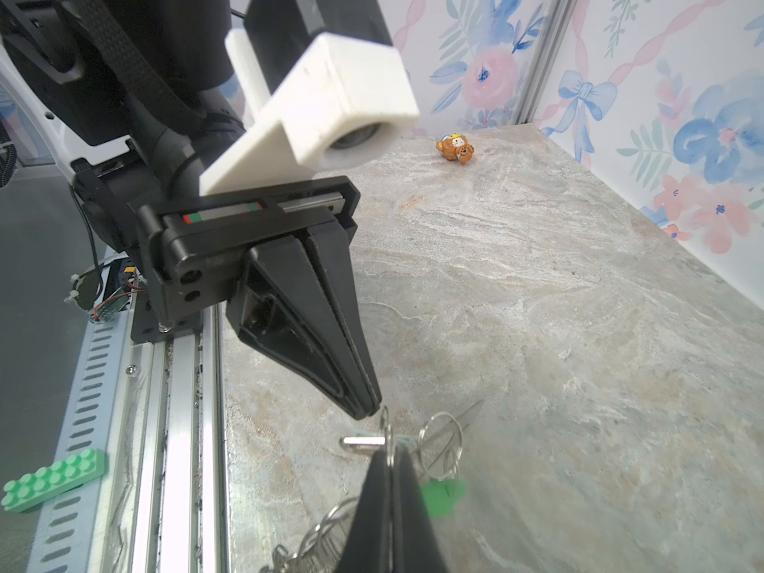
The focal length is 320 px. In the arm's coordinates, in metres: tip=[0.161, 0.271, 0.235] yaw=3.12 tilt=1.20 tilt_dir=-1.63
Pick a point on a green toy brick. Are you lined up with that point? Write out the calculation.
Green toy brick: pixel (56, 478)
Where the gripper would land, going straight down: (370, 553)
Offset right in the image ≈ -0.258 m
Offset up in the image ≈ 0.038 m
Image right, in the arm's axes = (cos(yaw), sin(yaw)) = (cos(3.12), sin(3.12)) = (-1.000, 0.022)
Image up, in the arm's axes = (-sin(yaw), cos(yaw)) = (-0.022, -1.000)
Move = offset right × image right + offset up × image up = -0.258 × (-1.000, 0.022) + 0.038 × (-0.022, -1.000) = (0.257, -0.044) m
Target = tip + move = (0.161, 0.271) + (0.257, -0.044) = (0.418, 0.227) m
Length of the move = √(0.257² + (-0.044)²) = 0.261 m
Lined up (within 0.02 m)? 0.261 ≥ 0.02, so no
